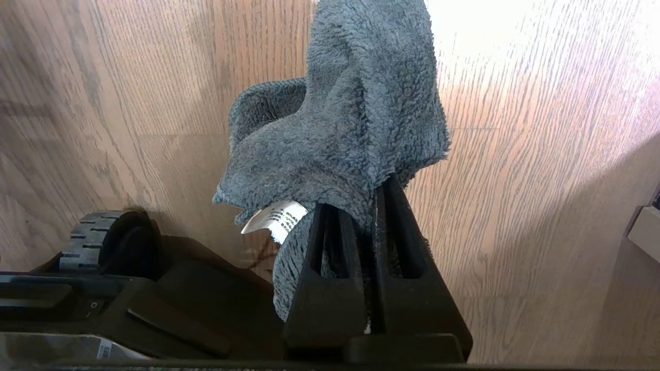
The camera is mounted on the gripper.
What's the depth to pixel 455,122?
17.6 inches.
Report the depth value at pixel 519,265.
22.0 inches.
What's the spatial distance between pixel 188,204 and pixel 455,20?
17.8 inches.
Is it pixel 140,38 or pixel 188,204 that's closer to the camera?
Pixel 140,38.
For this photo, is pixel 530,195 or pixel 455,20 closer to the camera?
Pixel 455,20.
